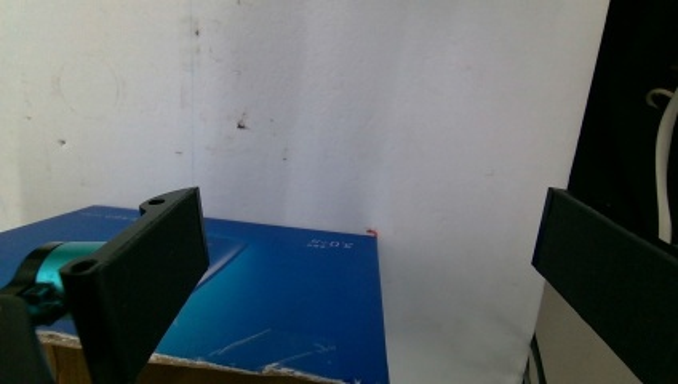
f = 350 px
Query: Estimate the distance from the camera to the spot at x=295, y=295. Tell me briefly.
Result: Roughly 18.2 cm.
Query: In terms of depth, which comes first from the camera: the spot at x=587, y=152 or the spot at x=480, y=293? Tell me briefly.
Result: Going with the spot at x=480, y=293.
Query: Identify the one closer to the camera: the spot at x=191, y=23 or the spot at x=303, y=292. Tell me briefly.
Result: The closer one is the spot at x=303, y=292.
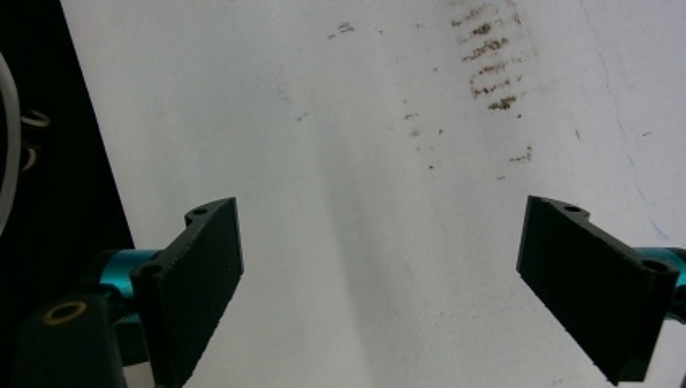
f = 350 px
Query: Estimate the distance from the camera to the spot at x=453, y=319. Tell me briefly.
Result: Roughly 20.9 cm.
